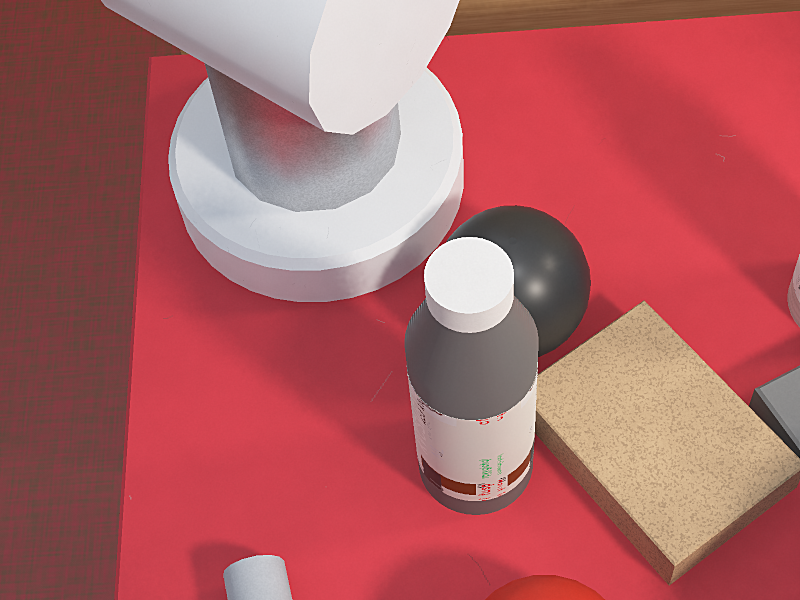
<question>please estimate depth for the bottle near column 472, row 379
Answer in centimetres.</question>
<answer>around 50.1 cm</answer>
<question>From the camera, how far is the box near column 660, row 441 in centimetres?</question>
<answer>around 58.4 cm</answer>
<question>I want to know how far the spot at column 742, row 502 is from the camera. Answer in centimetres.</question>
<answer>around 56.9 cm</answer>
<question>Compute the depth of the spot at column 663, row 432 in camera coordinates. Answer in centimetres.</question>
<answer>around 58.6 cm</answer>
<question>Work out how far the spot at column 510, row 298 is from the camera's viewpoint. Answer in centimetres.</question>
<answer>around 48.2 cm</answer>
